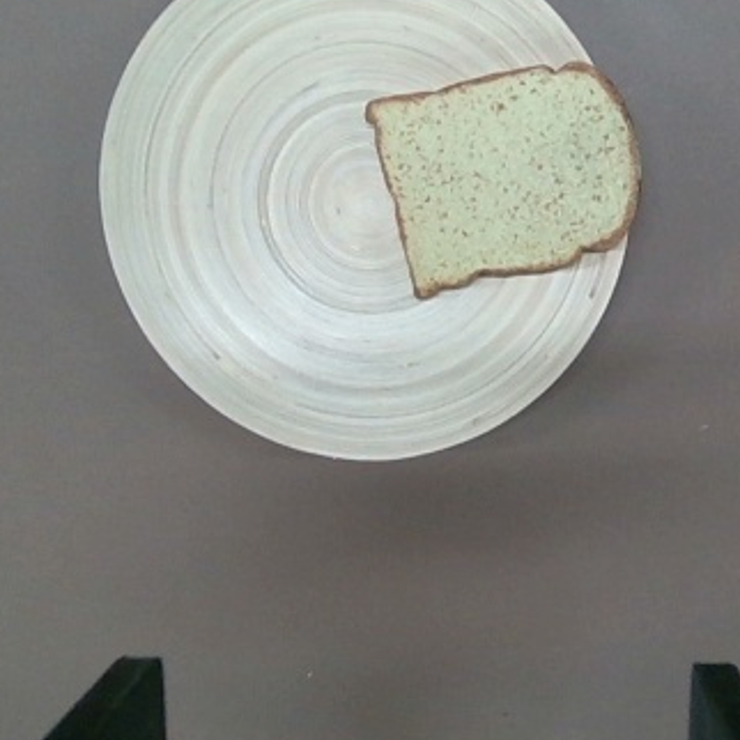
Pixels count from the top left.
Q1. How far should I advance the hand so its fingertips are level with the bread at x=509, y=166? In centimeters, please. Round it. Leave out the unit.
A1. 34

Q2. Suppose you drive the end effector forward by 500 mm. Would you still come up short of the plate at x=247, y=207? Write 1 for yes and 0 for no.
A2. 0

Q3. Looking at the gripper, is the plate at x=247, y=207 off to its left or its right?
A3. left

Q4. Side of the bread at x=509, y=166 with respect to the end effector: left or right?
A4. right

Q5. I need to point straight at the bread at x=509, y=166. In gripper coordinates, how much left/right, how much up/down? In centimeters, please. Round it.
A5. 2 to the right and 13 up

